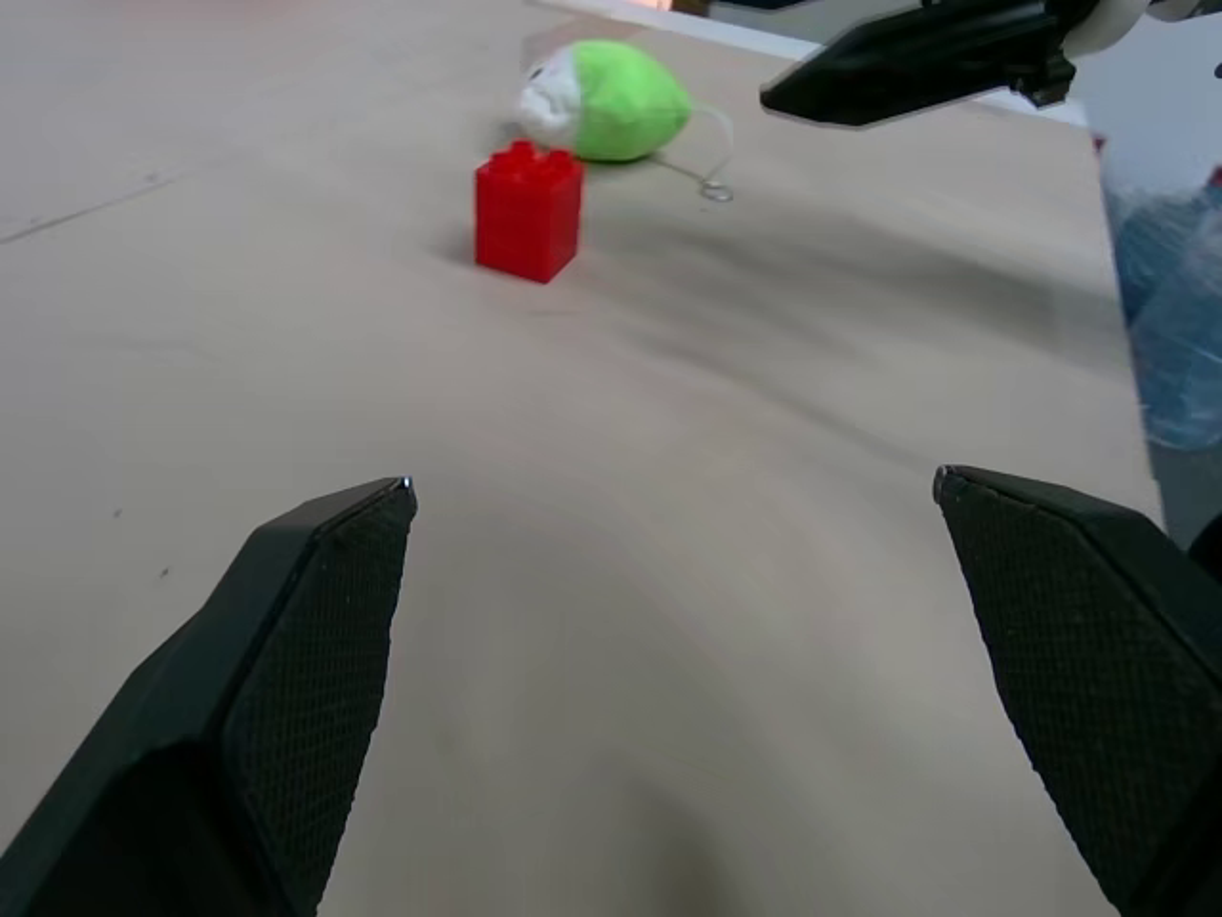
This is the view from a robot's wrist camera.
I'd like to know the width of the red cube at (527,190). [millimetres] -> 39 mm
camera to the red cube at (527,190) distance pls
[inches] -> 10.3 in
